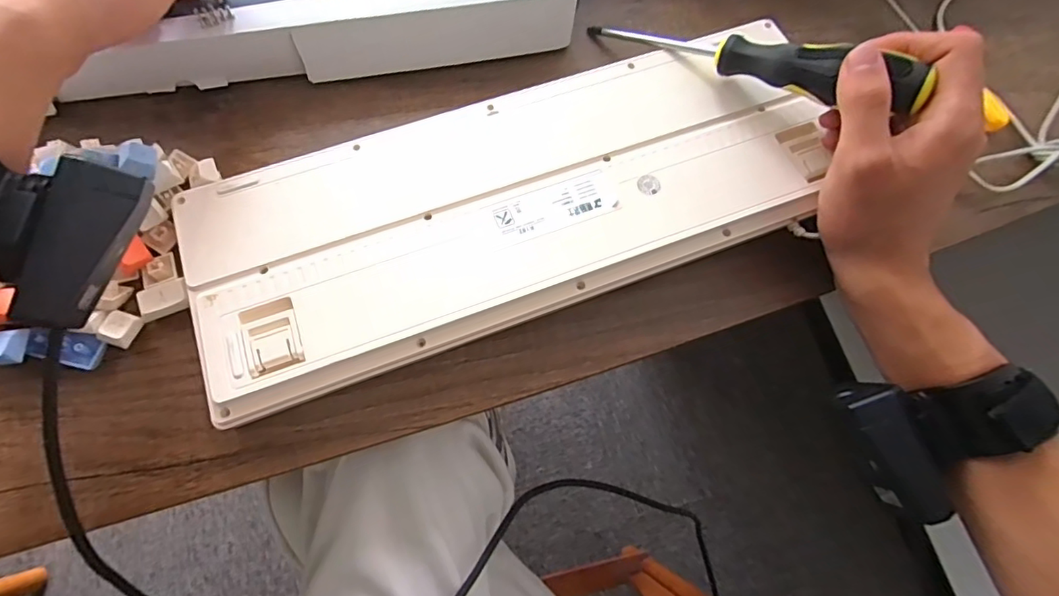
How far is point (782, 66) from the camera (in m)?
0.31
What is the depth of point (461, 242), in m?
0.30
